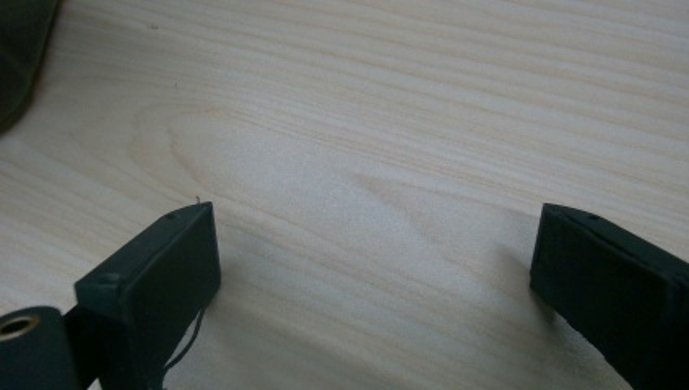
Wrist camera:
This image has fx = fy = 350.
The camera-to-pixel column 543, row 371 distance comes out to 3.5 inches.
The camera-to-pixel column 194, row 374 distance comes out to 3.5 inches.
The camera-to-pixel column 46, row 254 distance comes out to 4.1 inches.
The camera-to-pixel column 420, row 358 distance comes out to 3.6 inches.
